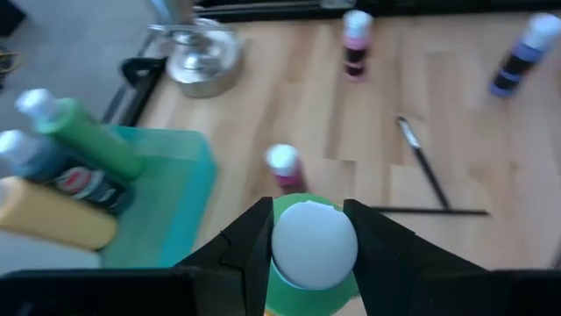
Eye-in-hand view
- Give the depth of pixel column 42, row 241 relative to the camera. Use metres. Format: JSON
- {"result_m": 0.302}
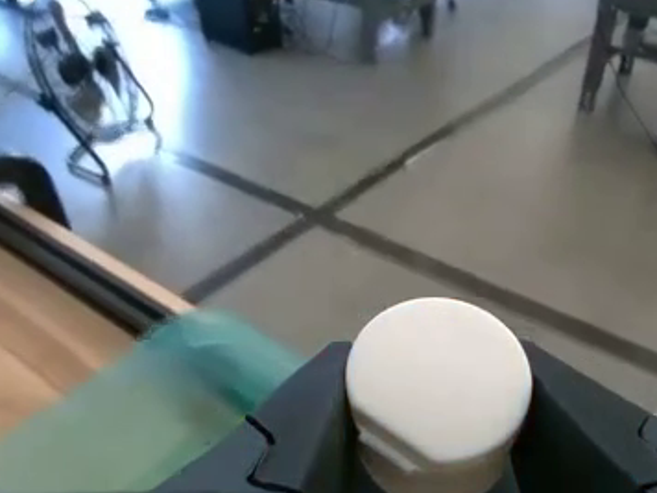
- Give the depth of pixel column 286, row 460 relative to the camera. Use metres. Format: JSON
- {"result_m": 0.063}
